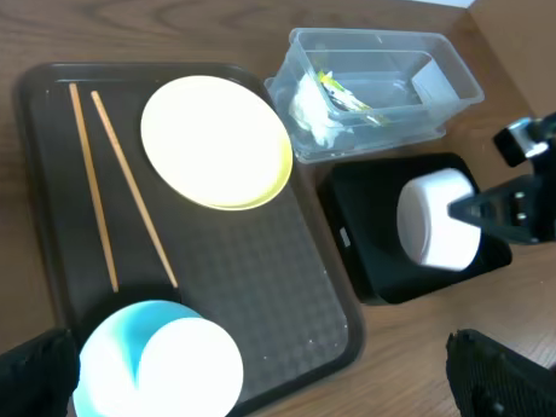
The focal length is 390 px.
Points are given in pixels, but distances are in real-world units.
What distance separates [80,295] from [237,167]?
224 mm

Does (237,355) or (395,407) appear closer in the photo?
(237,355)

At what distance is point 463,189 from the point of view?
0.427m

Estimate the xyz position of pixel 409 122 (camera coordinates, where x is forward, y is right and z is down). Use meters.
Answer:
(0.583, 0.191, -0.125)

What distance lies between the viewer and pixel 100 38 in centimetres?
47.6

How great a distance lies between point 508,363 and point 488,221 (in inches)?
14.07

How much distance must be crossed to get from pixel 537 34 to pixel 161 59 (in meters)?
0.816

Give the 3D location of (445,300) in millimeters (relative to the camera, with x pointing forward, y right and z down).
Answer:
(538, 226, 124)

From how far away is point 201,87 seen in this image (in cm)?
48.5

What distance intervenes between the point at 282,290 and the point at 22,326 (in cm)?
24.9

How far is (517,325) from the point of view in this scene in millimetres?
578

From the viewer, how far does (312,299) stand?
44.7 centimetres

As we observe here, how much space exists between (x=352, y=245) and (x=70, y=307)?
309 mm

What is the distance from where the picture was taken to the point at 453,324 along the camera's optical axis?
526 millimetres

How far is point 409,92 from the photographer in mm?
692

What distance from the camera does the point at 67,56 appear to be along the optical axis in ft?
1.463

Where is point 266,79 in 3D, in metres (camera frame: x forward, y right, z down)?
(0.567, -0.017, -0.186)

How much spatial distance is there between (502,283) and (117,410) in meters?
0.553

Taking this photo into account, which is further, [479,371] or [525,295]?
[525,295]

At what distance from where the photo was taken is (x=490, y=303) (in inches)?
22.56

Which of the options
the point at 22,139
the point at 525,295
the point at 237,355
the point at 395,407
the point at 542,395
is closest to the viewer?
the point at 542,395

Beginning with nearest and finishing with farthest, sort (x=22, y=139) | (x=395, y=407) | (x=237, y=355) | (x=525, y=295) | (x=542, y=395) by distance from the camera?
(x=542, y=395), (x=237, y=355), (x=22, y=139), (x=395, y=407), (x=525, y=295)

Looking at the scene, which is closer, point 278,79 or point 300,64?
point 300,64
